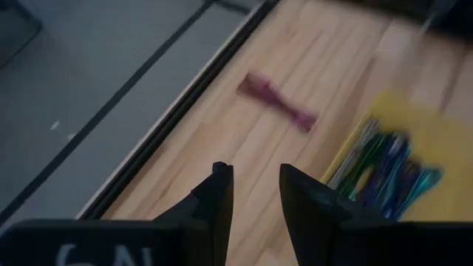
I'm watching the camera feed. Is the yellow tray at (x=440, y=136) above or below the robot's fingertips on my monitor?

above

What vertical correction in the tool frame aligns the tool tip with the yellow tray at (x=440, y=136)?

down by 0.079 m

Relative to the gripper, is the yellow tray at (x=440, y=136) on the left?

nope

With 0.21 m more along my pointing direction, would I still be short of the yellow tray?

yep

